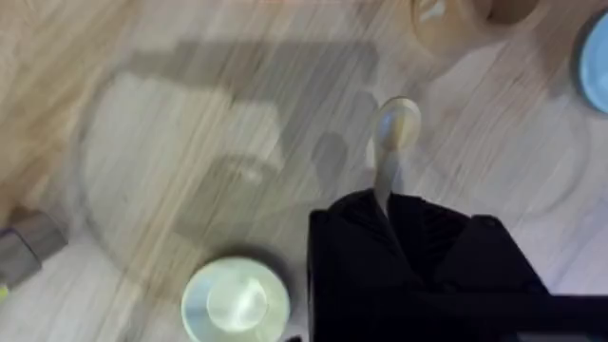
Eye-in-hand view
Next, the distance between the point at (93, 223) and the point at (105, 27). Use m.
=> 0.14 metres
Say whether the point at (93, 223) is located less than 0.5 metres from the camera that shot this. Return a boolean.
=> true
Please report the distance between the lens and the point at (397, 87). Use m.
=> Looks like 0.25 metres.
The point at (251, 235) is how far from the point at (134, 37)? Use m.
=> They're about 0.16 metres apart.
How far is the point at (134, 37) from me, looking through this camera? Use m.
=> Roughly 0.23 metres.
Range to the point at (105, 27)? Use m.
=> The camera is 0.22 metres from the point at (105, 27).
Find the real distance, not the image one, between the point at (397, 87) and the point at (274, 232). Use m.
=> About 0.14 metres apart.
